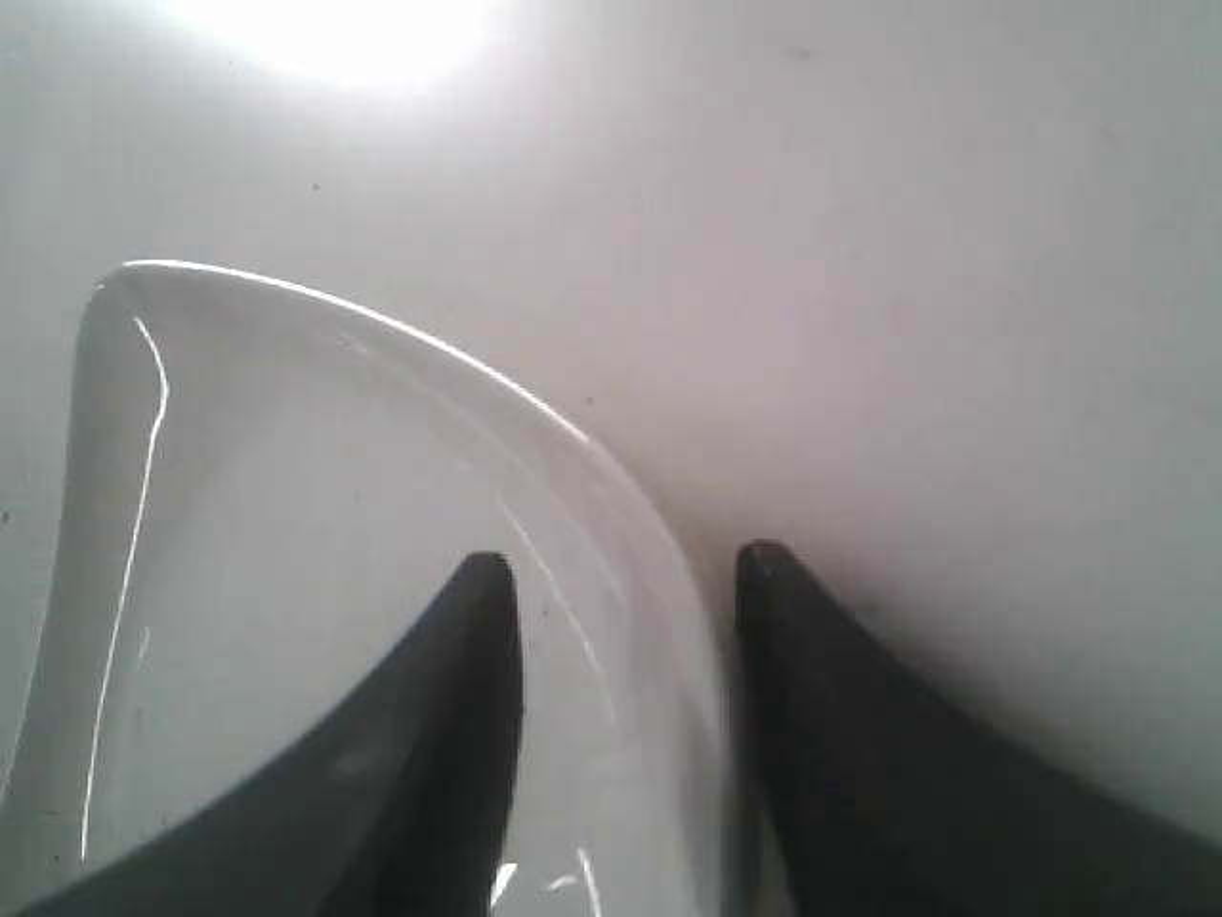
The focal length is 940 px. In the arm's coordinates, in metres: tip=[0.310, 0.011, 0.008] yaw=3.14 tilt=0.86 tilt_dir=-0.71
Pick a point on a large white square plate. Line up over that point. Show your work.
Large white square plate: pixel (287, 535)
Where the gripper would land: (624, 667)
Error right in the picture: about -0.078 m
Error up in the picture: about 0.019 m
Picture right, in the arm's axes = (cos(yaw), sin(yaw)) = (cos(3.14), sin(3.14)) = (-1.000, 0.002)
Picture up, in the arm's axes = (-sin(yaw), cos(yaw)) = (-0.002, -1.000)
Move = error right * picture right + error up * picture up = -0.078 * (-1.000, 0.002) + 0.019 * (-0.002, -1.000) = (0.078, -0.019) m
New position = tip + move = (0.310, 0.011) + (0.078, -0.019) = (0.388, -0.008) m
Length of the move = sqrt(0.078^2 + (-0.019)^2) = 0.080 m
Lined up before the move (within 0.02 m)? 0.080 >= 0.02, so no
